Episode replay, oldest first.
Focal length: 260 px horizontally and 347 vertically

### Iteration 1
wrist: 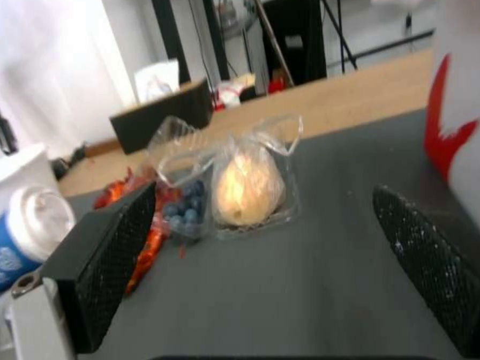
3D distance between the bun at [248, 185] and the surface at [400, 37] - 2606 millimeters

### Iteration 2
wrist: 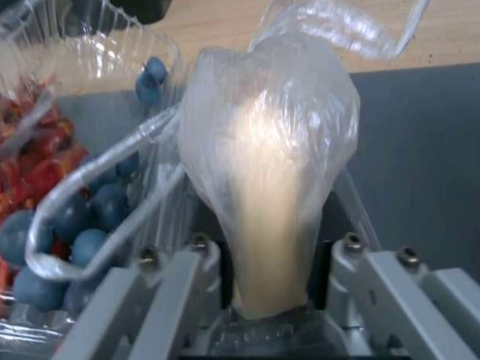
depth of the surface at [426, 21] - 285 millimeters
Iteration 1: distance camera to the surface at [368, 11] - 2226 millimeters
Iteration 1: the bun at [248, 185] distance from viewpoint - 293 millimeters
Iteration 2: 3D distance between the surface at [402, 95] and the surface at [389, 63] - 49 millimeters
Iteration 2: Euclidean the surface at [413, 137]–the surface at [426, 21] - 178 millimeters
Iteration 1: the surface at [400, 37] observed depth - 2264 millimeters
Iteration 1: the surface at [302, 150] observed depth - 407 millimeters
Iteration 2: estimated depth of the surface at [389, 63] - 242 millimeters
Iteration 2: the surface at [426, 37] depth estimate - 264 millimeters
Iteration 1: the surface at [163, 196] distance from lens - 374 millimeters
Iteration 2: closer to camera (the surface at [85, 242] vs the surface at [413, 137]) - The surface at [85, 242]
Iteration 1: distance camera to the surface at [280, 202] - 321 millimeters
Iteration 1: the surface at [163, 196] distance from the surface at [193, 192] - 48 millimeters
